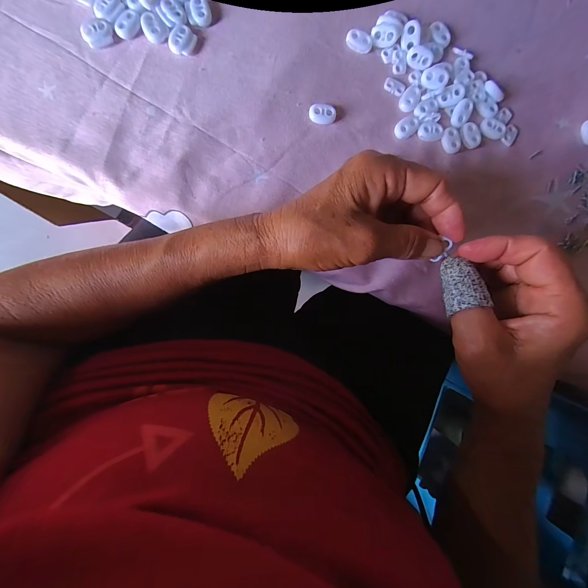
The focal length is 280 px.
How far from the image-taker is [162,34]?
0.222 meters

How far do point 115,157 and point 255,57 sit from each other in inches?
5.55

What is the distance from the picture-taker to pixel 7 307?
0.172m

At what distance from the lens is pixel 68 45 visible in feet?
0.712

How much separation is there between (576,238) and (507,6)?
221mm

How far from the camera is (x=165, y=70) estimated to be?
22.5 cm

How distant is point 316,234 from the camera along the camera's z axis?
163mm

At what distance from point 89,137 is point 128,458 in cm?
23.6

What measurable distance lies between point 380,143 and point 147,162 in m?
0.195

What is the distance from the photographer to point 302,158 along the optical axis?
0.236 m

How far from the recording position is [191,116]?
22.7 cm

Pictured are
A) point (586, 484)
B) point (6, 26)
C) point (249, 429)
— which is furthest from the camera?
point (586, 484)

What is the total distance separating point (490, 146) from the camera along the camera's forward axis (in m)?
0.254

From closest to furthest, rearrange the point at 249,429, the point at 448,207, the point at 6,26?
the point at 249,429, the point at 448,207, the point at 6,26

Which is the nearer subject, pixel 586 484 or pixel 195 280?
pixel 195 280

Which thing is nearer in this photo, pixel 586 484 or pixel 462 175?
pixel 462 175

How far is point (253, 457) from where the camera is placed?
12.4 centimetres

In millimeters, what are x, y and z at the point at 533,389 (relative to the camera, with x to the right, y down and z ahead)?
(144, 57, 169)

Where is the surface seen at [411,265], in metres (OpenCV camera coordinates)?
(0.101, -0.025, 0.240)

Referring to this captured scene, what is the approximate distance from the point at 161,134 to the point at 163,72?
5.0 cm

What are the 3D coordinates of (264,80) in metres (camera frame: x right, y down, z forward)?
(-0.025, -0.177, 0.232)

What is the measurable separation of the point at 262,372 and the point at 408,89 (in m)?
0.266

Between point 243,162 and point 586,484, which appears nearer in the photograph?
point 243,162
